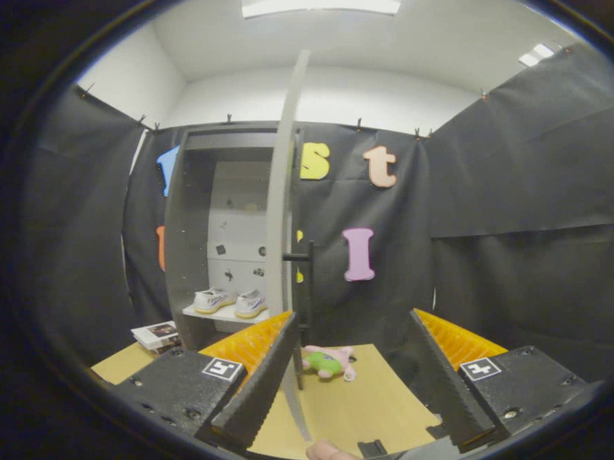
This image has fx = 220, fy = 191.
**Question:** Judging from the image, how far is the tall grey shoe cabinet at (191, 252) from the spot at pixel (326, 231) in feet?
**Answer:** 2.3

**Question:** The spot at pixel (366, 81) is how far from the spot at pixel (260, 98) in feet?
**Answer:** 3.1

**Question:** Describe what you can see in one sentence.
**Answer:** Between my two gripper jaws I see a tall grey cabinet with its door open and a pair of white shoes on a shelf, a pink and green soft toy on a wooden surface, and black sheets behind with colourful letters on them.

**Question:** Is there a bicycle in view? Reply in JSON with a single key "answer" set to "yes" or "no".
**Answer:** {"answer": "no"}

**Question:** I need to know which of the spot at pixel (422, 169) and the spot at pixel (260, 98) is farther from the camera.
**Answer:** spot at pixel (260, 98)

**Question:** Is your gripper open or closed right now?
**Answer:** My gripper is open.

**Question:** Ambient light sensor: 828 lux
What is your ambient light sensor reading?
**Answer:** My ambient light sensor reads 828 lux.

